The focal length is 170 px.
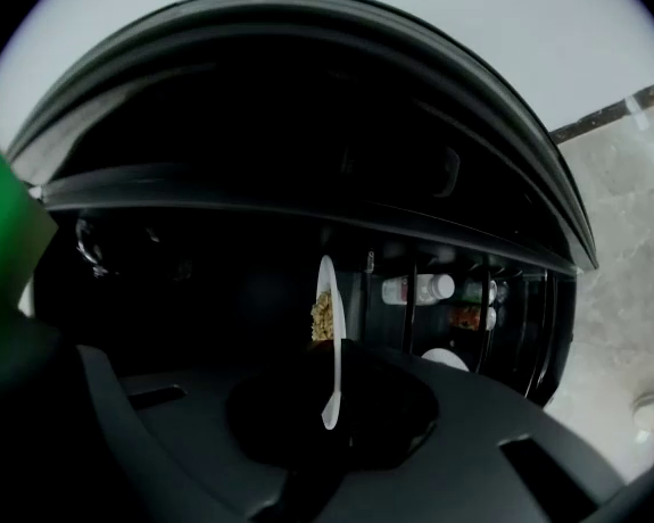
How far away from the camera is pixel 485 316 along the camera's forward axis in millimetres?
192

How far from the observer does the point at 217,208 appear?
0.257 feet

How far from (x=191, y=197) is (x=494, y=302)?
1.810 ft

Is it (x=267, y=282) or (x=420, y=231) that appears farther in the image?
(x=267, y=282)

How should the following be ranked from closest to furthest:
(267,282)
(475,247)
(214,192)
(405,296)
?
(214,192)
(475,247)
(405,296)
(267,282)

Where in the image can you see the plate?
(339, 310)

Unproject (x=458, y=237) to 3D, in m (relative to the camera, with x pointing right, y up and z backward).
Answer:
(0.090, 0.016, -0.098)

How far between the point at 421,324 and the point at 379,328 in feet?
0.382

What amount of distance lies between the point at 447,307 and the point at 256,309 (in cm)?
49.0

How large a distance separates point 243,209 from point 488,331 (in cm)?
53.8

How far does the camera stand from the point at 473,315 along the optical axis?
12.69 inches

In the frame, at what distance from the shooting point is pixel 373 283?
412mm

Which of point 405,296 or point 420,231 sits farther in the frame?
point 405,296

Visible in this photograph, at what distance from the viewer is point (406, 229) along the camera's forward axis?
0.092 m

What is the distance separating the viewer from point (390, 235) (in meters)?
0.097

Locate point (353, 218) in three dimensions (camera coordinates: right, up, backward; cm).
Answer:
(1.3, 2.2, -8.6)

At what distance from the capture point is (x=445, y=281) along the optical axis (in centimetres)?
24.4

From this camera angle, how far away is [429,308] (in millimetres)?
404
